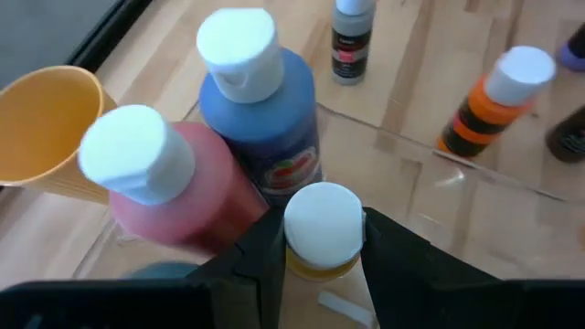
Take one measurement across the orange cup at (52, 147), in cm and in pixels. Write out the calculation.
Actual span ≈ 8.1 cm
Opposite edges: (49, 192), (60, 66)
Span in the image = √((60 - 49)² + (192 - 66)²) = 126 px
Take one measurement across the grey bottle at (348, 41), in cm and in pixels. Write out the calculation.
Actual span ≈ 3.1 cm
Opposite edges: (331, 40), (369, 43)
Span in the image = √((369 - 331)² + (43 - 40)²) = 38 px
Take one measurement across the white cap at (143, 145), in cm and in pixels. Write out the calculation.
Actual span ≈ 2.7 cm
Opposite edges: (120, 193), (159, 113)
Span in the image = √((159 - 120)² + (193 - 113)²) = 89 px
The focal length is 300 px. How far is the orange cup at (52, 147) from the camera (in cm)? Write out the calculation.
Depth = focal length × actual span / span in the image = 300 × 8.1 / 126 = 19.3 cm
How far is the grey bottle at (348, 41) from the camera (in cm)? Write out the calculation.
Depth = focal length × actual span / span in the image = 300 × 3.1 / 38 = 24.5 cm
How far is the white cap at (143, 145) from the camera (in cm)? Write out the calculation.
Depth = focal length × actual span / span in the image = 300 × 2.7 / 89 = 9.1 cm
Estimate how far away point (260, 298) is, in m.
0.064
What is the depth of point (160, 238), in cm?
10.3
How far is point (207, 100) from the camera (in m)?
0.120
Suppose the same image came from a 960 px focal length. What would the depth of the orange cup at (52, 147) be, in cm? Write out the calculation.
Depth = focal length × actual span / span in the image = 960 × 8.1 / 126 = 61.7 cm
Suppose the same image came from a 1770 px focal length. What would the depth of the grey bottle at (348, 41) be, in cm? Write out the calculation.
Depth = focal length × actual span / span in the image = 1770 × 3.1 / 38 = 144.4 cm
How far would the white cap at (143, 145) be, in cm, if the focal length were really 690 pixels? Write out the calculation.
Depth = focal length × actual span / span in the image = 690 × 2.7 / 89 = 20.9 cm
